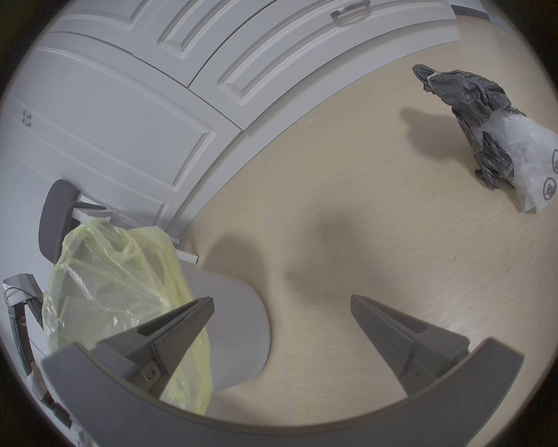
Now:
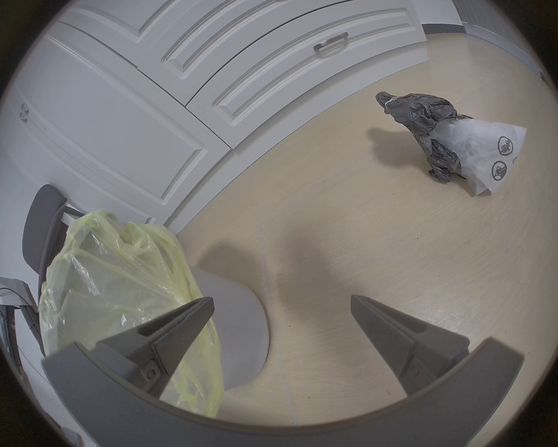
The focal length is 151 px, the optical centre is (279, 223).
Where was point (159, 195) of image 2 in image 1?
[170, 181]
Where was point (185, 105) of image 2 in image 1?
[187, 86]
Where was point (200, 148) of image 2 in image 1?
[209, 131]
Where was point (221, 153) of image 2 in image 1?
[231, 135]
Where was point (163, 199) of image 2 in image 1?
[175, 186]
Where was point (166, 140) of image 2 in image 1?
[171, 126]
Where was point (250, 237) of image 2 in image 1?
[260, 230]
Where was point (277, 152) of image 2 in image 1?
[293, 133]
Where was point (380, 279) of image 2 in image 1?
[404, 303]
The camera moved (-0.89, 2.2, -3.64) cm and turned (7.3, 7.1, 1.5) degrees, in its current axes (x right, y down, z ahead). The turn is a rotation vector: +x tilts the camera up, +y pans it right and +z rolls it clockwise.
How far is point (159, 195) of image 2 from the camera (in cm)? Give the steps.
Match in image 1: (170, 181)
Lens distortion: too large to triangulate
Estimated depth ≈ 46.7 cm
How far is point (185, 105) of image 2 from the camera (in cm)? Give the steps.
Match in image 1: (187, 86)
Lens distortion: too large to triangulate
Estimated depth ≈ 28.3 cm
